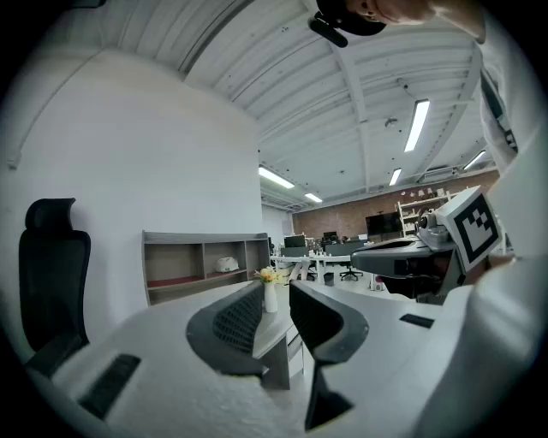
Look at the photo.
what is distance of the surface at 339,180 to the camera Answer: The camera is 3.6 m from the surface at 339,180.
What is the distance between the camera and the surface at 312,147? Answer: 2.2 m or so.
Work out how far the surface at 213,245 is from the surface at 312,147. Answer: It's about 2.4 m.
